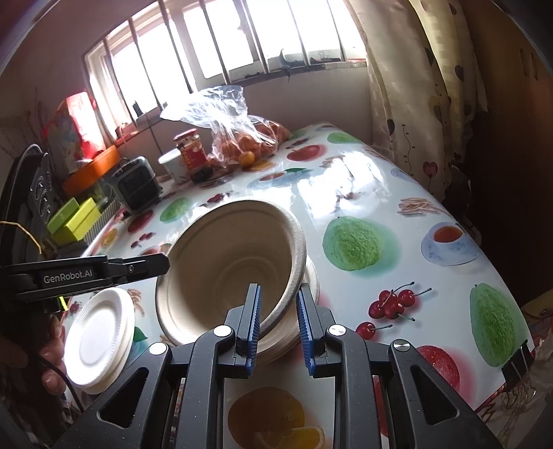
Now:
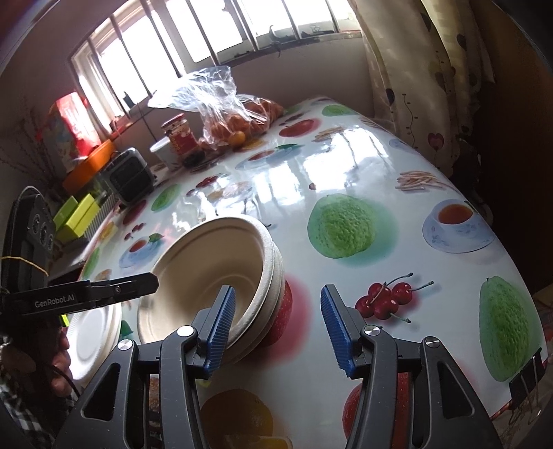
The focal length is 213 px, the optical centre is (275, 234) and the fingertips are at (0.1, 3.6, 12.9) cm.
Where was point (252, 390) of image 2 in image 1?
[284, 386]
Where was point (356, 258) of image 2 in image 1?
[367, 270]
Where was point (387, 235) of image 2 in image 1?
[392, 252]
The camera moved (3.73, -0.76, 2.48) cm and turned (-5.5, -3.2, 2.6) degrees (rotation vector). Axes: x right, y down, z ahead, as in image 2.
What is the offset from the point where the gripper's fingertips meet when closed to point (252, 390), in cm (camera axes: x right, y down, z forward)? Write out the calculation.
In image 1: (284, 386)
Lens distortion: too large to triangulate
Depth: about 13.1 cm
Right of the camera: about -1.8 cm
Down from the camera: about 11.9 cm
From the fingertips = (right, down, depth) - fingertips = (-1.8, 11.9, 13.1) - (0.1, 3.6, 12.9) = (-1.9, 8.3, 0.2) cm
Between the fingers? no
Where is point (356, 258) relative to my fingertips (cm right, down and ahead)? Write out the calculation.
In image 1: (367, 270)
Lens distortion: too large to triangulate
Depth: about 18.0 cm
Right of the camera: about 7.2 cm
Down from the camera: about 2.1 cm
From the fingertips = (right, down, depth) - fingertips = (7.2, 2.1, 18.0) - (0.1, 3.6, 12.9) = (7.1, -1.5, 5.1) cm
Between the fingers? no
